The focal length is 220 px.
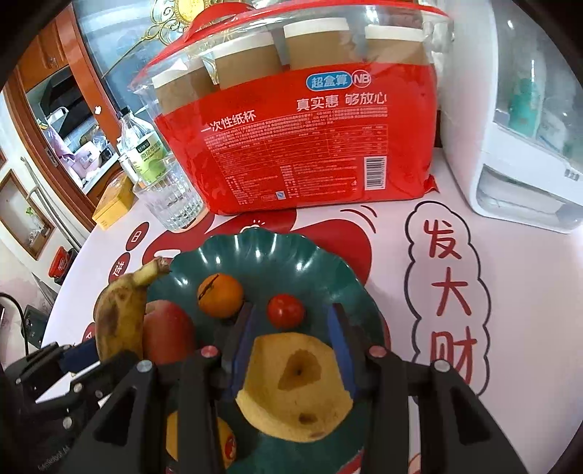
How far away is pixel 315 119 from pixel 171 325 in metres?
0.195

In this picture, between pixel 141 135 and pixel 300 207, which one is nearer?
pixel 300 207

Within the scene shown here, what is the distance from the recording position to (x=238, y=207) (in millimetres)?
255

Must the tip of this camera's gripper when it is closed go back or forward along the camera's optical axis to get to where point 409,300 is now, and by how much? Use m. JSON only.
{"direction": "forward", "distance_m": 0.034}

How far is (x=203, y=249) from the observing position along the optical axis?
217mm

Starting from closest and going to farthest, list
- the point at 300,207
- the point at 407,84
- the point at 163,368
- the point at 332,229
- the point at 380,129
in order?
the point at 163,368 < the point at 407,84 < the point at 380,129 < the point at 332,229 < the point at 300,207

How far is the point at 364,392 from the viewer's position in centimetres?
6.4

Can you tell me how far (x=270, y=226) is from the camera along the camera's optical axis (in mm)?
249

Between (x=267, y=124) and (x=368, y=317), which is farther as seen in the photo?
(x=267, y=124)

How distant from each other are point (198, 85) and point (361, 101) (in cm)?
14.1

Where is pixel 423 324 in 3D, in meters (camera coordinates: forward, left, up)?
(0.148, -0.103, -0.058)

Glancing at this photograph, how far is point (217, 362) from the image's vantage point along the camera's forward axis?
0.243 feet

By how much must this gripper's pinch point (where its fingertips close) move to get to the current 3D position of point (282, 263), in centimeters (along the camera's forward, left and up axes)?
(6.2, 1.0, 2.6)

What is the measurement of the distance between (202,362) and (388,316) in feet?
0.469

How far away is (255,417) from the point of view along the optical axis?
9.1cm

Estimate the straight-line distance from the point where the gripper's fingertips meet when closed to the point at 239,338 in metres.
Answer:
0.048

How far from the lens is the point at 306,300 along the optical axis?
0.170 metres

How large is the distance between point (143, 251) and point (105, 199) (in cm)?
26.7

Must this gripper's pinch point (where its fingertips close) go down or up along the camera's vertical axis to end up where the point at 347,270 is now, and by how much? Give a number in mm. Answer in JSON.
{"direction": "up", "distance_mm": 22}

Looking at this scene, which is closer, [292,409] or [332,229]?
[292,409]

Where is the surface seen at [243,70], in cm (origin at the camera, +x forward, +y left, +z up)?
(13.3, 3.9, 14.5)

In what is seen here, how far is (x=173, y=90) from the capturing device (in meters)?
0.141

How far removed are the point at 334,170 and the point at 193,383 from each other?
0.656 feet

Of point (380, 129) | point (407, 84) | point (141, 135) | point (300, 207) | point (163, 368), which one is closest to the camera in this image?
point (163, 368)

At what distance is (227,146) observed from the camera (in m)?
0.184

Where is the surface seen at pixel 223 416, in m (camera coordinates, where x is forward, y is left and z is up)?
(0.132, 0.053, -0.128)

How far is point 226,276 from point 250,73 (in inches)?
6.71
